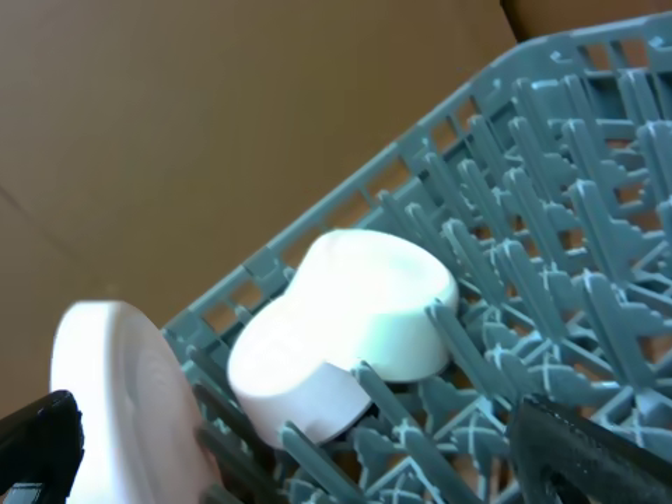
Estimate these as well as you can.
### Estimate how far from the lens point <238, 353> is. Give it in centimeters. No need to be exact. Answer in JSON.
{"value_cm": 32}

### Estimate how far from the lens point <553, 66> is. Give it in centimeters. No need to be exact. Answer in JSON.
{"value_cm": 44}

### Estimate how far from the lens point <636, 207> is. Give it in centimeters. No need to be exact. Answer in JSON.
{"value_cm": 33}

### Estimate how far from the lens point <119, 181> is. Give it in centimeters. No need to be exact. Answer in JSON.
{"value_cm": 54}

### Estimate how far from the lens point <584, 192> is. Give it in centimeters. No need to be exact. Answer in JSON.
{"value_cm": 26}

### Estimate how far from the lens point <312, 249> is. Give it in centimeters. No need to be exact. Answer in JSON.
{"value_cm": 32}

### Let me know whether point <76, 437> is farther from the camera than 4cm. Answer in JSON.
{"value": true}

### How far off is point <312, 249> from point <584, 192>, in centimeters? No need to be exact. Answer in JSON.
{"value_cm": 16}

